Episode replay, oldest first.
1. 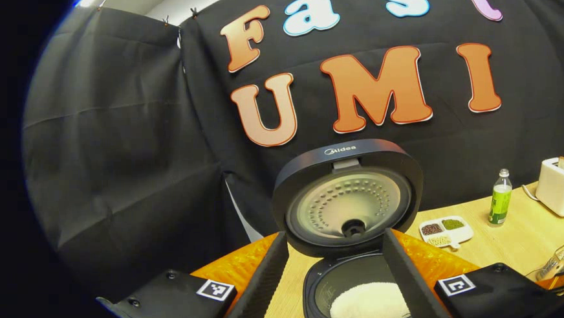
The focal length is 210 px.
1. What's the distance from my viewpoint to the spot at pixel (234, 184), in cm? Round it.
109
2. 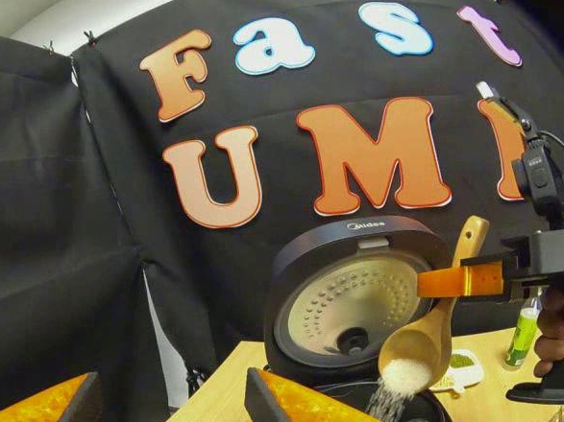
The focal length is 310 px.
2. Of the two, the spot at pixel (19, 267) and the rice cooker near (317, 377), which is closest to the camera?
rice cooker near (317, 377)
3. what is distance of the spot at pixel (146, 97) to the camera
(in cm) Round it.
92
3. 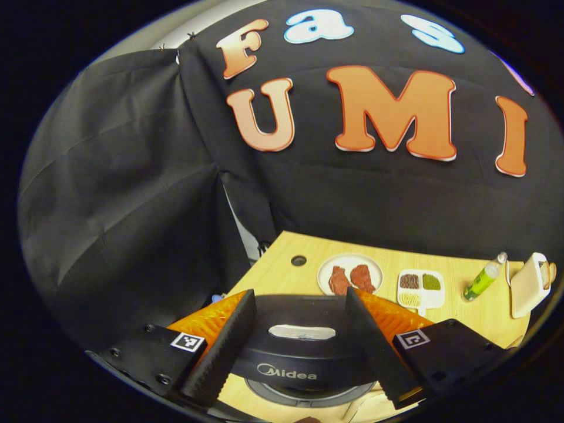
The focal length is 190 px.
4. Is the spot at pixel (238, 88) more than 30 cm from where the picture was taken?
Yes.
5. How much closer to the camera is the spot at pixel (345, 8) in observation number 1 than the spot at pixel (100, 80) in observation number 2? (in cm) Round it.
39
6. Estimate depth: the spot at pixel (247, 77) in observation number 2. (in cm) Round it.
82
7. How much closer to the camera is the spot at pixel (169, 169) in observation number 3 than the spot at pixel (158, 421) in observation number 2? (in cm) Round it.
27
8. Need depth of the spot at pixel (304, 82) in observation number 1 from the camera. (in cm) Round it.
71
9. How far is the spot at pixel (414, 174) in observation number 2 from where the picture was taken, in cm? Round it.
72
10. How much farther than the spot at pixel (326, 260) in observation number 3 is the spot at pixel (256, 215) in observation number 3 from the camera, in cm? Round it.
45
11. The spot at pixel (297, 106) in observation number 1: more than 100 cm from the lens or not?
No.
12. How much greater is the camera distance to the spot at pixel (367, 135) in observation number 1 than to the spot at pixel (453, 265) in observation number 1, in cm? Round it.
60
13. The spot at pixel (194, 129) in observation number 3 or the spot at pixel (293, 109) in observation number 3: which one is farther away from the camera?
spot at pixel (194, 129) in observation number 3
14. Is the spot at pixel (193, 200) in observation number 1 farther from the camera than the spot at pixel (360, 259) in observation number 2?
Yes.
